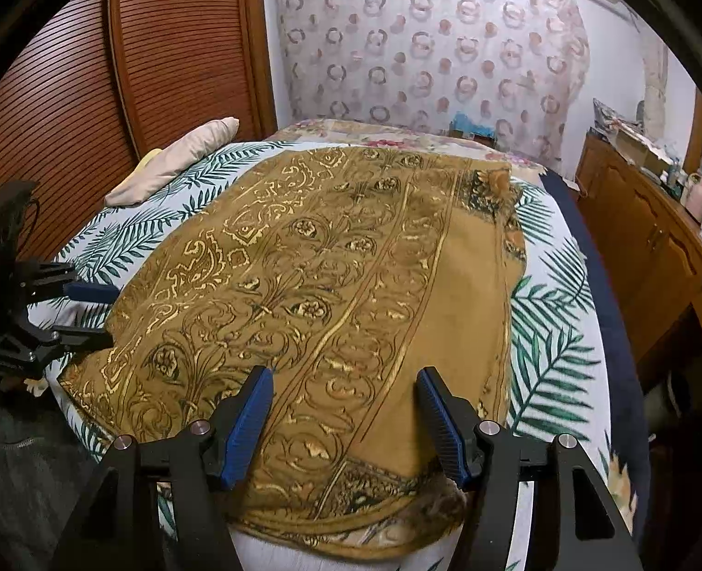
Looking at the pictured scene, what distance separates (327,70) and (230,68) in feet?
3.665

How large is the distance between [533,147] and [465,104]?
58.1 cm

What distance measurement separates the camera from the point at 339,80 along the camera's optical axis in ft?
5.970

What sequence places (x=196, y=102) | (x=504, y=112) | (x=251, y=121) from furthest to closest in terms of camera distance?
(x=504, y=112)
(x=251, y=121)
(x=196, y=102)

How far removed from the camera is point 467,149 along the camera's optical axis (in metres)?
1.315

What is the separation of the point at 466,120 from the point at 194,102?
1.740 m

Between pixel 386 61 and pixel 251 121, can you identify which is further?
pixel 386 61

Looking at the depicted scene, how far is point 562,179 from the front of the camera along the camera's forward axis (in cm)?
121.2

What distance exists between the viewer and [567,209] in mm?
994

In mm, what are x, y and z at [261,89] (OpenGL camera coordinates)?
(-453, 1017, -1199)

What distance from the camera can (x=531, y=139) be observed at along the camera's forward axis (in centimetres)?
160.7

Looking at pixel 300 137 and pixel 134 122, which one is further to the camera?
pixel 300 137

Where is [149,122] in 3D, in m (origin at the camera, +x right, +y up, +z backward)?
(-0.694, 0.580, -0.712)

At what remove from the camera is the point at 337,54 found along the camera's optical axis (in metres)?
1.656

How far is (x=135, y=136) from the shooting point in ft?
2.211

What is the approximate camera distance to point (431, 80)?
5.328 ft

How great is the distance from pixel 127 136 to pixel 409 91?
1.825 metres

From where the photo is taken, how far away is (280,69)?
1.826 meters

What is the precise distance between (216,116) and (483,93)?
1717 mm

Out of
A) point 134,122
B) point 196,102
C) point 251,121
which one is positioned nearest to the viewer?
point 134,122

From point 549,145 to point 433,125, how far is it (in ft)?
2.953

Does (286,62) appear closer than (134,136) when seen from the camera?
No

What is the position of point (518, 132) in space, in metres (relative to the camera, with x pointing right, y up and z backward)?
(1.203, 1.116, -1.623)
